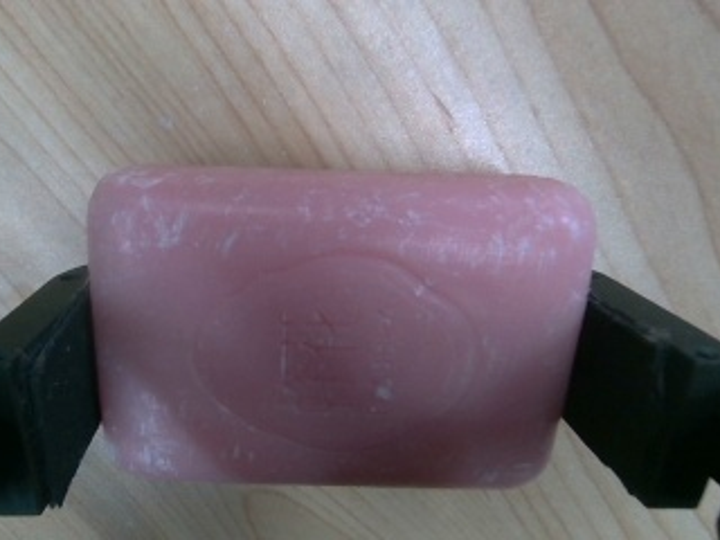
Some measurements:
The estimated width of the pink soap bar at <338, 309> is five centimetres.
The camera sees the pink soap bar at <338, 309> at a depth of seven centimetres.
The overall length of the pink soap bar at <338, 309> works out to seven centimetres.
